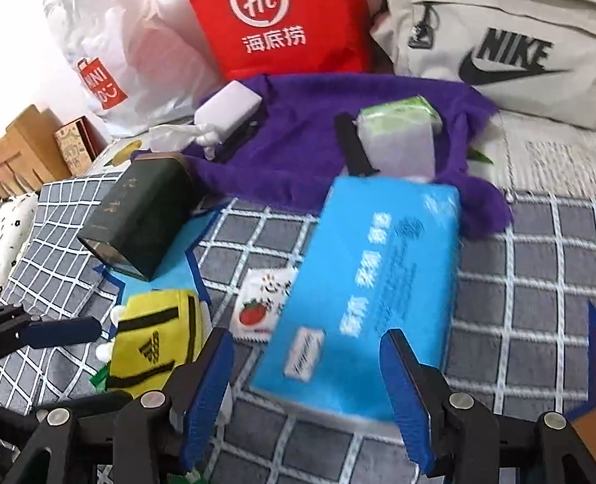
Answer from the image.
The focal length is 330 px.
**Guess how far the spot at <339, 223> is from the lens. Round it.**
21 centimetres.

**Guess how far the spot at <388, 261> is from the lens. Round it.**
17 centimetres.

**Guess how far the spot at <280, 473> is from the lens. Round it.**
17 centimetres.

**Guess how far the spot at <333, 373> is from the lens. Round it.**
15 centimetres.

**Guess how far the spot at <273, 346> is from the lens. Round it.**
17 centimetres.

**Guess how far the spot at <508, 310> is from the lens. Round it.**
19 centimetres.

